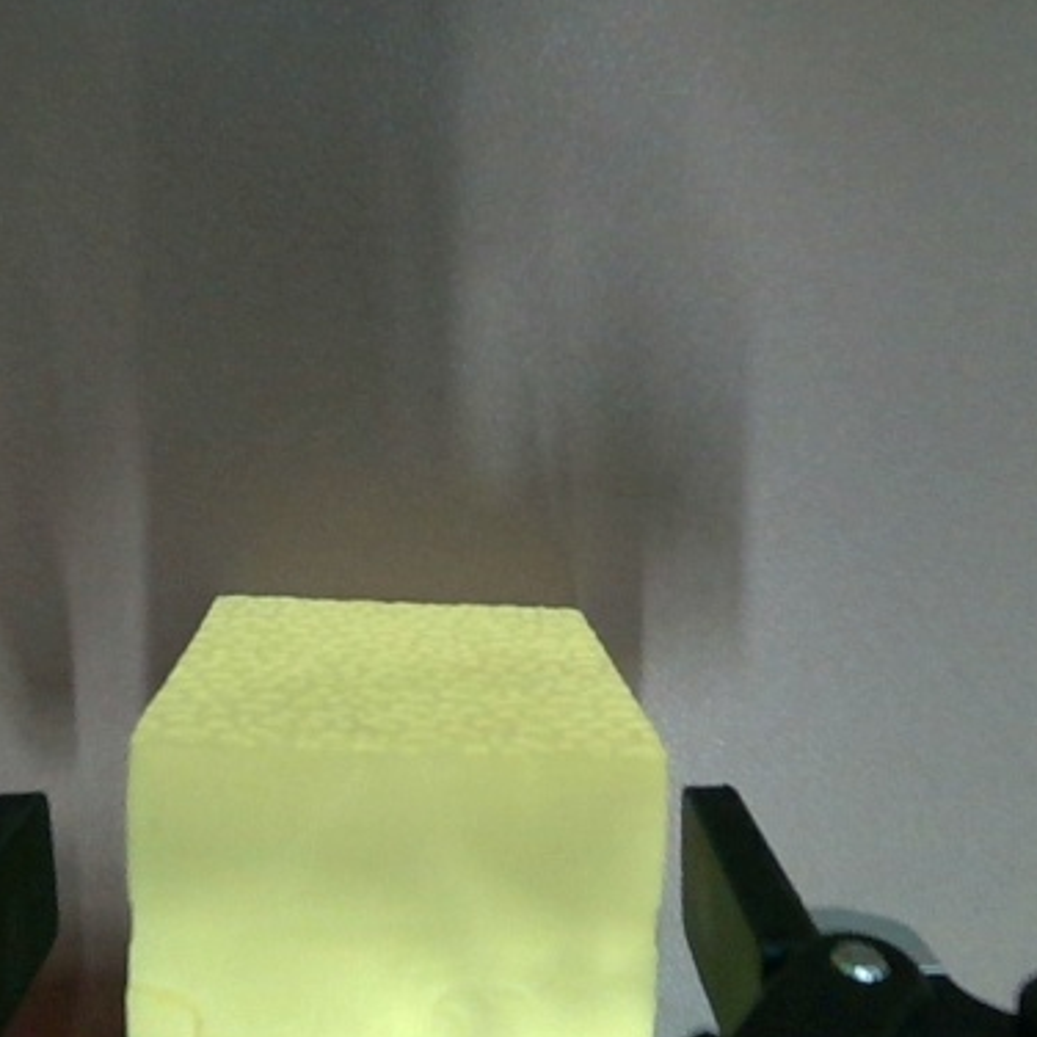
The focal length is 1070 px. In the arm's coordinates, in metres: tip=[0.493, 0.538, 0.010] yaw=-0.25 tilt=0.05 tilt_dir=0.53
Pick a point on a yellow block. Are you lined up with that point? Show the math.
Yellow block: at (398, 806)
Spot straight below the gripper: (369, 801)
Error right in the picture ≈ 0.004 m
Error up in the picture ≈ 0.021 m
Picture right, in the arm's axes = (cos(yaw), sin(yaw)) = (cos(-0.25), sin(-0.25)) = (0.969, -0.247)
Picture up, in the arm's axes = (-sin(yaw), cos(yaw)) = (0.247, 0.969)
Move = error right × picture right + error up × picture up = 0.004 × (0.969, -0.247) + 0.021 × (0.247, 0.969) = (0.009, 0.019) m
Target = tip + move = (0.493, 0.538) + (0.009, 0.019) = (0.502, 0.557) m
Distance to move = √(0.009² + 0.019²) = 0.021 m
Lined up (within 0.02 m)? 0.021 ≥ 0.02, so no
